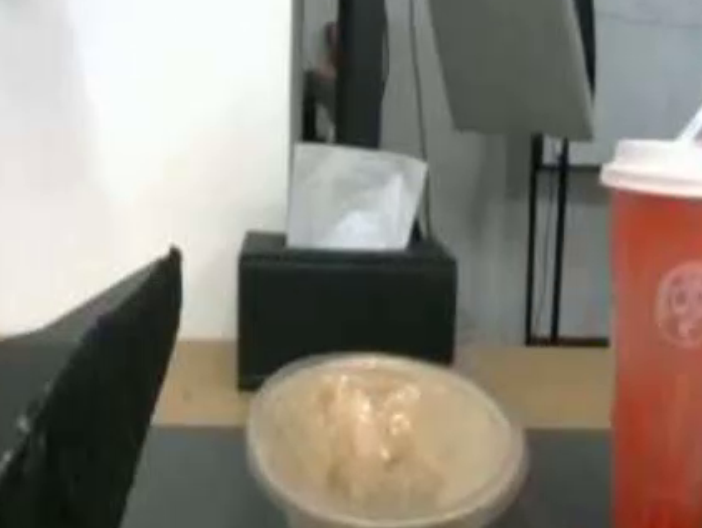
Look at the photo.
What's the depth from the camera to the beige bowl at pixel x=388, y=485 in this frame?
about 19 inches
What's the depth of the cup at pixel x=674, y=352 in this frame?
about 17 inches
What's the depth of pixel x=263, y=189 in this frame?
about 34 inches
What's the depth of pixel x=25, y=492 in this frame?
about 4 inches
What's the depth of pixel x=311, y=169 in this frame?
about 30 inches
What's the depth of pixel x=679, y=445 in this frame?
about 18 inches
